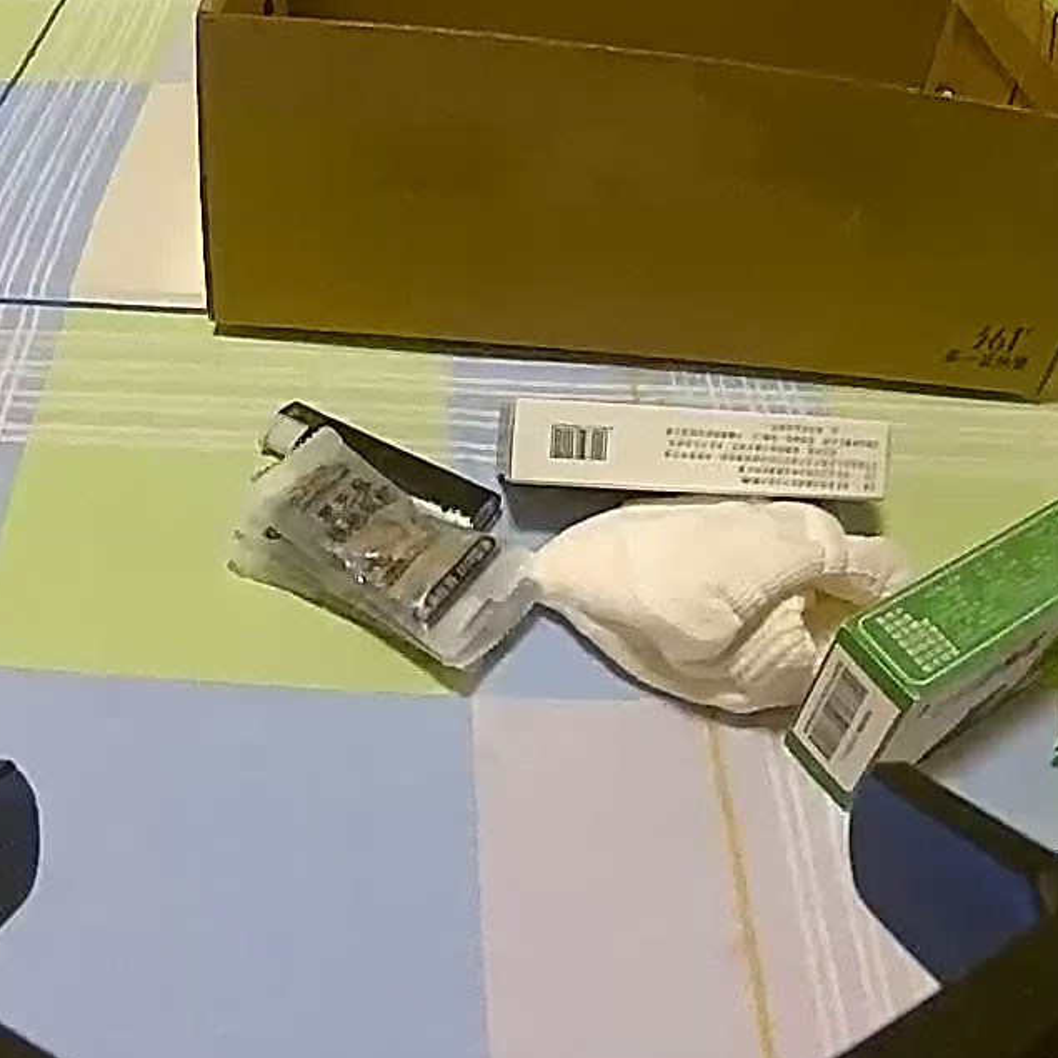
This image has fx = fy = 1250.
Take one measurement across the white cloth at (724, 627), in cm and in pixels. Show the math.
Real span: about 6.0 cm
Endpoints: (724, 502), (724, 708)
Span in pixels = 708 - 502 = 206 px
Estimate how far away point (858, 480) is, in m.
0.392
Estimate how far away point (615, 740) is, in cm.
34.9
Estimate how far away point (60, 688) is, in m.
0.343
